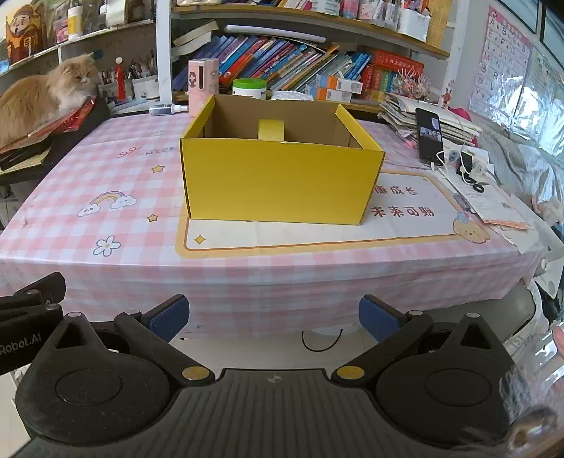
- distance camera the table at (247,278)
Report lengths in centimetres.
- 30.9 cm
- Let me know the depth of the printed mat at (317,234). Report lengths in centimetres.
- 34.6 cm
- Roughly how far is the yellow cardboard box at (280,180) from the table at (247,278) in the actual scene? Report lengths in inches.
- 4.8 in
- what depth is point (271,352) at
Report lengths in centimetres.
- 94.1 cm
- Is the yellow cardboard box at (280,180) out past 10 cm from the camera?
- yes
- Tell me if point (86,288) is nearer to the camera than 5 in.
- no
